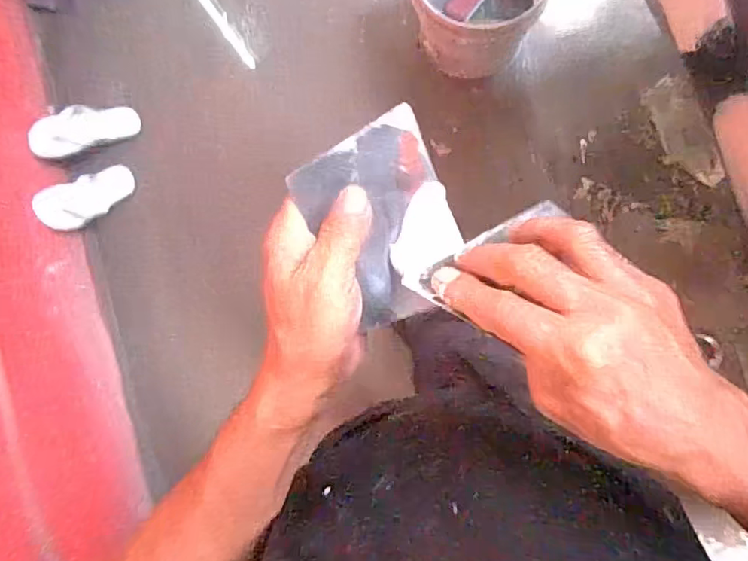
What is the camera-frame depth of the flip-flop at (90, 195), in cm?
135.0
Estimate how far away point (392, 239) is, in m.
0.344
